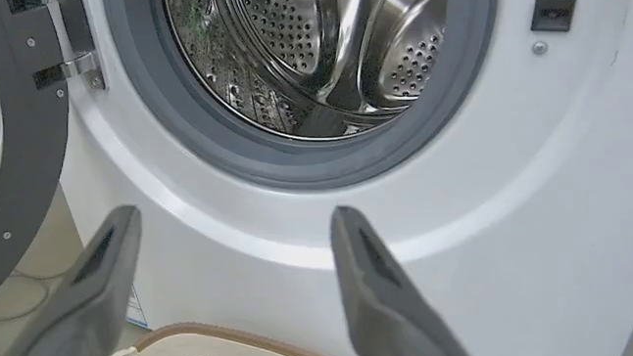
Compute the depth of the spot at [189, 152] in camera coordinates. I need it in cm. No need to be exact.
50cm
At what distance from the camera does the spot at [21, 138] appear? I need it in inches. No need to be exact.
17in
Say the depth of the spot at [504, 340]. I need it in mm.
454mm
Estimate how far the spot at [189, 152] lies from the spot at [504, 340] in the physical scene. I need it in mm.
347mm
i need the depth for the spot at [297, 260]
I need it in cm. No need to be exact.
50cm
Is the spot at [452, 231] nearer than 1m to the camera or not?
yep
